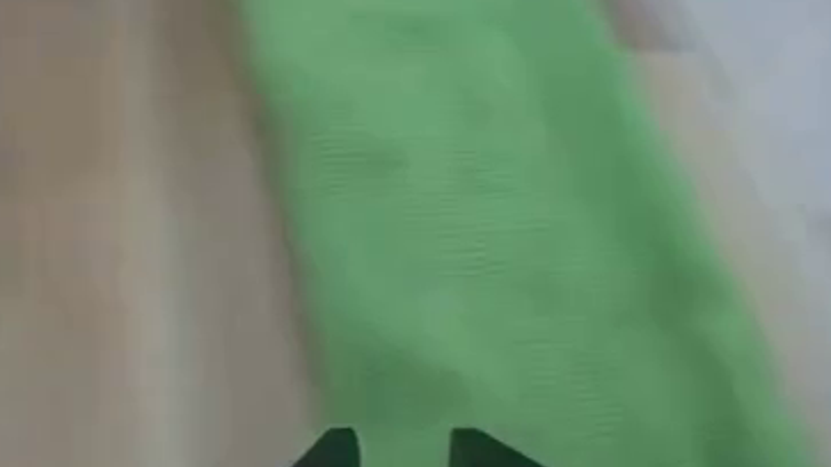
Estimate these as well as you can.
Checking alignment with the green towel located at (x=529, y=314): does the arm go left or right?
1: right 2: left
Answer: 1
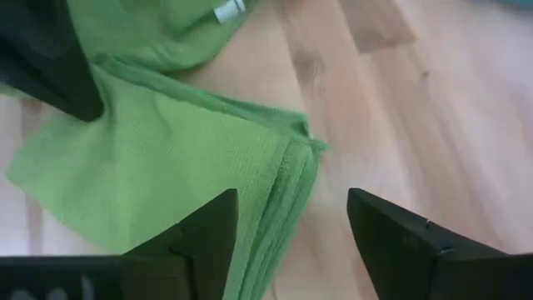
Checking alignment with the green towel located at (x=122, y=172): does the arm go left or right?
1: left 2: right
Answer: 1
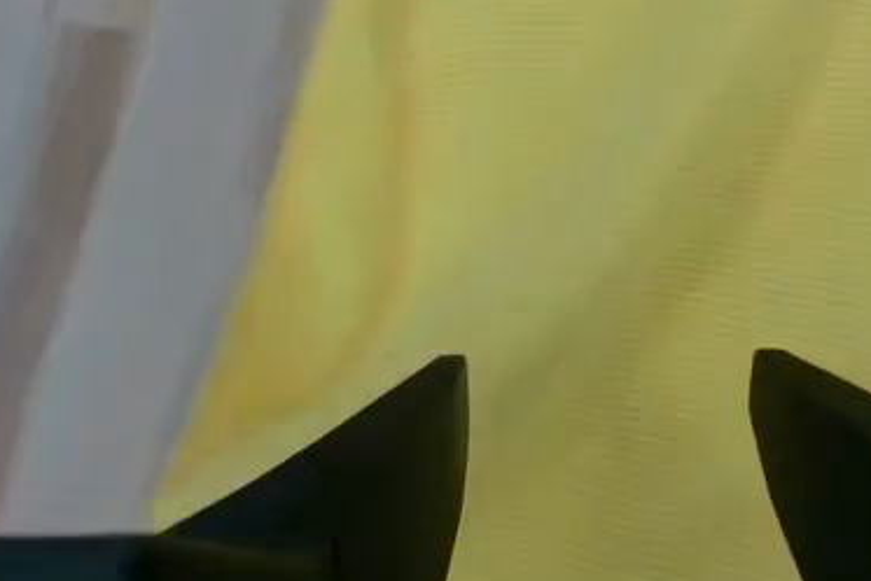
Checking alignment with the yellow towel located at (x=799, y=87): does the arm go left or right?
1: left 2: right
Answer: 2
